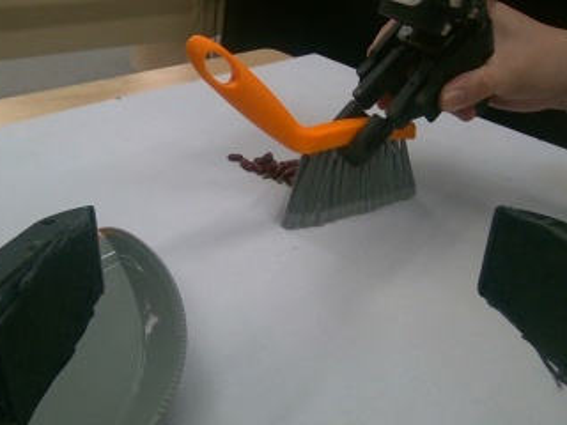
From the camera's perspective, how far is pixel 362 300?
0.850 ft

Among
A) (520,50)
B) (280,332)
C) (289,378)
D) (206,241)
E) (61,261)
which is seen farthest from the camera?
(520,50)

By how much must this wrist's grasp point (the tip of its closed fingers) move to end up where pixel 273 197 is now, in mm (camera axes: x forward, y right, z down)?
(219, -9, -15)

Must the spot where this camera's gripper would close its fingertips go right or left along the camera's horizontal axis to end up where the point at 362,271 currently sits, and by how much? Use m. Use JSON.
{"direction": "right", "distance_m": 0.056}

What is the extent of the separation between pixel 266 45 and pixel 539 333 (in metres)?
1.452

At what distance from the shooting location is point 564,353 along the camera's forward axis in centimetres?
7.6

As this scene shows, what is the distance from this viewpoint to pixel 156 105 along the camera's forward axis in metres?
0.429

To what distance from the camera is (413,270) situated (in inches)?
11.54

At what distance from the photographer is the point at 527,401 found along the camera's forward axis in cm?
22.4

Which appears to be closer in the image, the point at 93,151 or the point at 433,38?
the point at 433,38

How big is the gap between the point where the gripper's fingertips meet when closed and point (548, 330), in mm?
64

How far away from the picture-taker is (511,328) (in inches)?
10.46

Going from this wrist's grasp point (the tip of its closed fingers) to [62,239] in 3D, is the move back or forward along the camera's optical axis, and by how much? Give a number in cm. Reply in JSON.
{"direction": "back", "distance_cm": 4.2}

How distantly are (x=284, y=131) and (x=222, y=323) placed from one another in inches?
5.46

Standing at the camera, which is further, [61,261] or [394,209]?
[394,209]

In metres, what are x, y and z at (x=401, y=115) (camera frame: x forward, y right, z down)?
(0.288, 0.085, -0.070)

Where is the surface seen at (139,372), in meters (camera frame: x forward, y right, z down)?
(0.187, -0.073, 0.081)

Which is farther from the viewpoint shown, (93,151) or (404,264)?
(93,151)

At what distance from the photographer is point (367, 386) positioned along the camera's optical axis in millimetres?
211

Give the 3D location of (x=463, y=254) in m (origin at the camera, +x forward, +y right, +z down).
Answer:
(0.320, 0.143, 0.033)

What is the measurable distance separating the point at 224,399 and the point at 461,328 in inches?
6.30

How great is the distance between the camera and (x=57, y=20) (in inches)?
51.92

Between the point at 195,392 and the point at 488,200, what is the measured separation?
1.096 ft

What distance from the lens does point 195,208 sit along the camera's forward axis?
300 mm

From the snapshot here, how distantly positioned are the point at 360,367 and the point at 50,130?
1.114ft

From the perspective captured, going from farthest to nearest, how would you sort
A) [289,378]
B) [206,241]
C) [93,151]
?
1. [93,151]
2. [206,241]
3. [289,378]

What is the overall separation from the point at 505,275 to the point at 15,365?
9.6 cm
